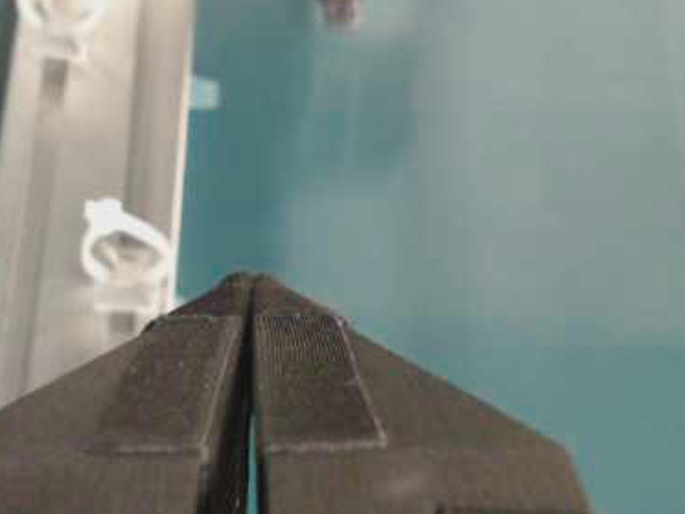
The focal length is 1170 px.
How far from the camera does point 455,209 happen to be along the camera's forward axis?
1.399 ft

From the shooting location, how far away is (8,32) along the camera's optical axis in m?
0.419

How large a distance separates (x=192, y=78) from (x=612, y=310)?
0.567 ft

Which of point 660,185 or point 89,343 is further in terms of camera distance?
point 660,185

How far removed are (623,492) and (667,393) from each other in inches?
1.65

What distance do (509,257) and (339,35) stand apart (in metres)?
0.108

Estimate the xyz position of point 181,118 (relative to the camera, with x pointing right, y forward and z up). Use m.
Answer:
(-0.055, 0.397, 0.047)

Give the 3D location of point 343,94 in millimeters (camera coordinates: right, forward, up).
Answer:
(0, 438, 61)

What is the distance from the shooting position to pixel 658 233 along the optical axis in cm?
44.0

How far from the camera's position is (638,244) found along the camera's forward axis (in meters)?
0.436

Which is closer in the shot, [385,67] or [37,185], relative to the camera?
[37,185]

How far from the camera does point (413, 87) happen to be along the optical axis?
0.446 meters

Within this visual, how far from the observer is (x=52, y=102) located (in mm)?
388

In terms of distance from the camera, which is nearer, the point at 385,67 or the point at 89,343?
the point at 89,343

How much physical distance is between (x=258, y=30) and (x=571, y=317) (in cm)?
15.8

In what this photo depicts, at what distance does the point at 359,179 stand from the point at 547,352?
0.090 m

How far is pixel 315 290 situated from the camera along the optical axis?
1.312ft

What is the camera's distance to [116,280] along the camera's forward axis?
1.150 feet

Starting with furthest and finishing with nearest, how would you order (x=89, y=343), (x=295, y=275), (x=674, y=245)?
(x=674, y=245) → (x=295, y=275) → (x=89, y=343)

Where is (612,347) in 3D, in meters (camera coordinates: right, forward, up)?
(0.094, 0.415, -0.031)

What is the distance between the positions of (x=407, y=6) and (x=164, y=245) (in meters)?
0.177

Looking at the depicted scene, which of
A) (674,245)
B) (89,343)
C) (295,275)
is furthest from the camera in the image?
(674,245)

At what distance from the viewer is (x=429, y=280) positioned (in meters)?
0.411
